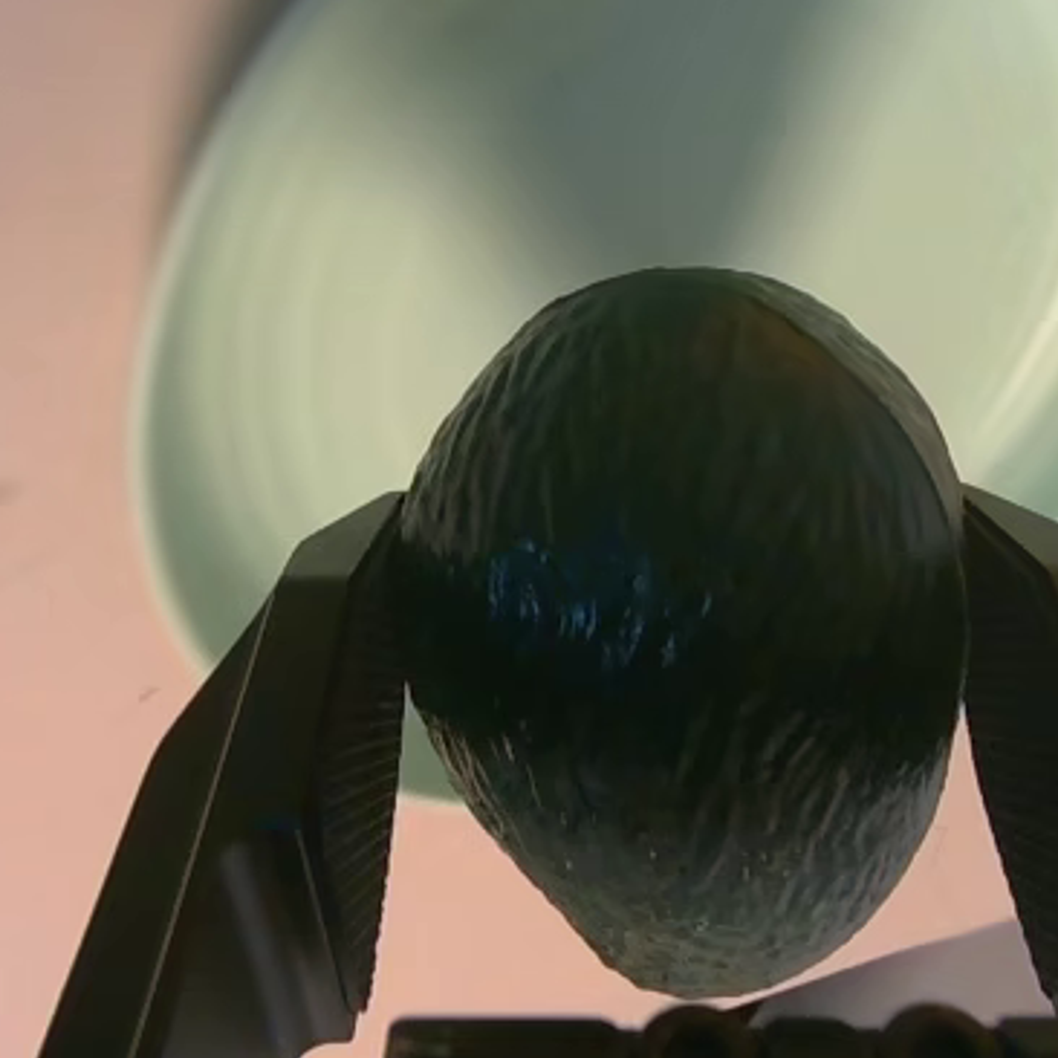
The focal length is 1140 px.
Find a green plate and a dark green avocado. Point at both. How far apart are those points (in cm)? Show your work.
Green plate: pixel (886, 39), depth ≈ 17.2 cm
Dark green avocado: pixel (680, 611), depth ≈ 9.0 cm
Difference across the image ≈ 8.5 cm
Depth difference = 17.2 - 9.0 = 8.2 cm
Straight-line distance = √(difference across the image² + depth difference²) = √(8.5² + 8.2²) = 11.8 cm
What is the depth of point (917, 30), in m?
0.172
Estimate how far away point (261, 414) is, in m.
0.174
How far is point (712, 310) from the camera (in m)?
0.101
